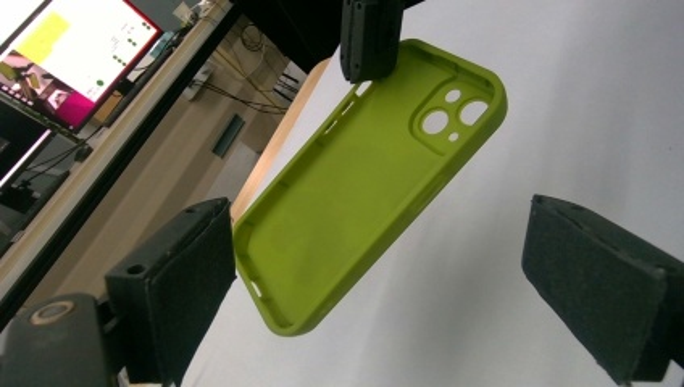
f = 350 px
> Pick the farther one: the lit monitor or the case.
lit monitor
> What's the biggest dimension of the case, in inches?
6.2
